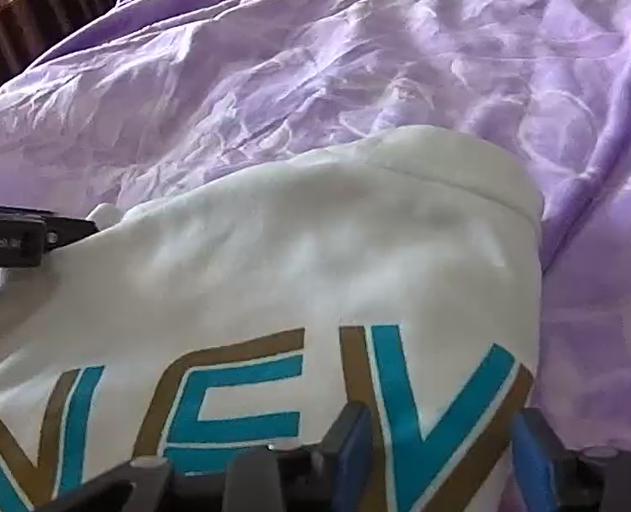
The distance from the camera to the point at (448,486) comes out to 0.142 m.
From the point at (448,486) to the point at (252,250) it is 0.121 m.
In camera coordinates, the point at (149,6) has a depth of 0.583 m.
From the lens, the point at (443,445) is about 0.151 m away.
